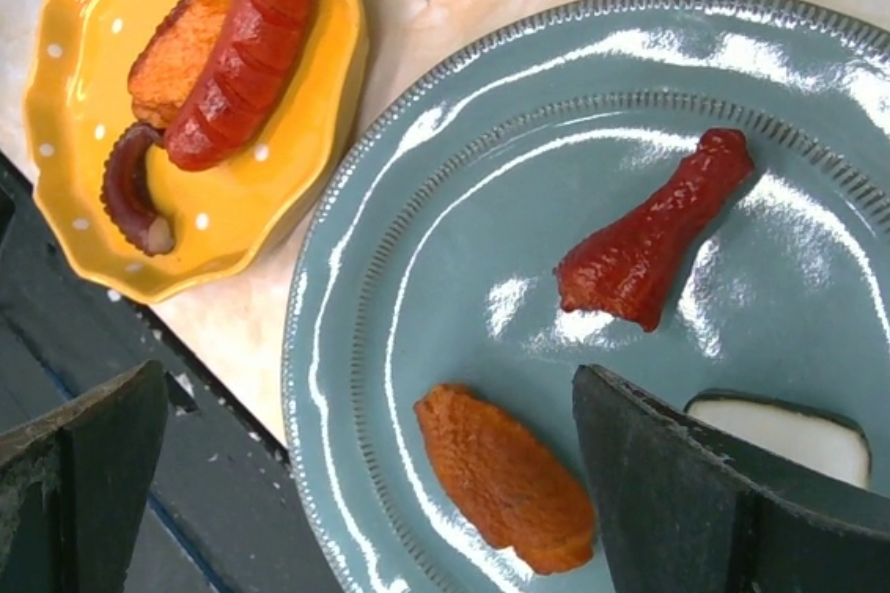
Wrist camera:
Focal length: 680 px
> A stop to keep the red sausage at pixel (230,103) from being dragged toward the gripper should go on which side of the red sausage, left or right, in the camera's view?
right
> Suppose the red sausage stays put and the gripper edges right from the camera's view. Does the gap between them shrink?
no
